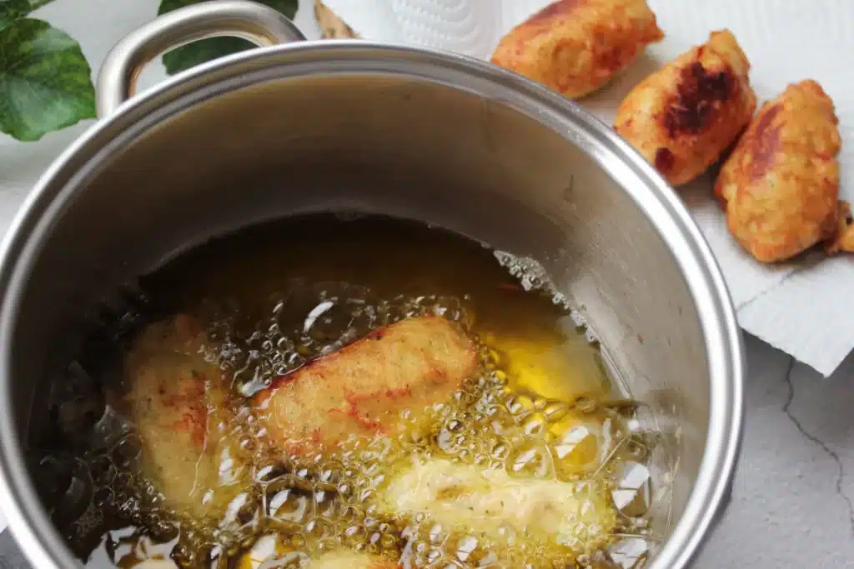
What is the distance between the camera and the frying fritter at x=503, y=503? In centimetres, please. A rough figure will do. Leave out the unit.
36
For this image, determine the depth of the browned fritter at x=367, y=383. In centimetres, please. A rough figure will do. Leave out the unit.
38
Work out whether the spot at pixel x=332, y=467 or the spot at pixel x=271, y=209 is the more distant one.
spot at pixel x=271, y=209
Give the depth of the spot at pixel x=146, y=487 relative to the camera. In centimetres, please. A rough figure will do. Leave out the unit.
36
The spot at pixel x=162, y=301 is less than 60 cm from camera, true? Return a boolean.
true
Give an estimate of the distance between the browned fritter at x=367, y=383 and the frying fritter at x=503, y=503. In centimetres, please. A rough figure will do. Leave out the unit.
6
